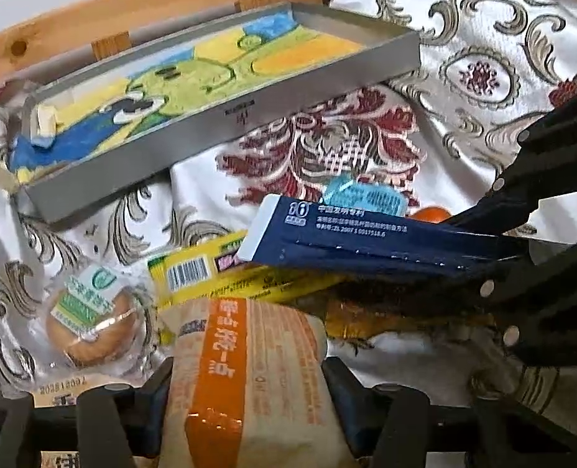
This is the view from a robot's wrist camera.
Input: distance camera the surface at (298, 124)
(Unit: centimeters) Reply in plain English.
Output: The surface at (298, 124) has a depth from the camera of 34.5 centimeters.
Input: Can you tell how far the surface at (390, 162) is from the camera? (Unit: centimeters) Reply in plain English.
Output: The depth of the surface at (390, 162) is 32.0 centimeters.
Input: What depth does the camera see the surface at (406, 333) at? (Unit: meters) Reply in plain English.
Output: The z-distance from the camera to the surface at (406, 333) is 0.219 meters.
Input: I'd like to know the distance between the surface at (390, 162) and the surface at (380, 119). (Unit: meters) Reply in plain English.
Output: The segment joining the surface at (390, 162) and the surface at (380, 119) has a length of 0.043 meters.
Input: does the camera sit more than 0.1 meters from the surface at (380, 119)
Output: Yes
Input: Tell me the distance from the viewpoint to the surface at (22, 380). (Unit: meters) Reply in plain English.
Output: The surface at (22, 380) is at a depth of 0.207 meters.
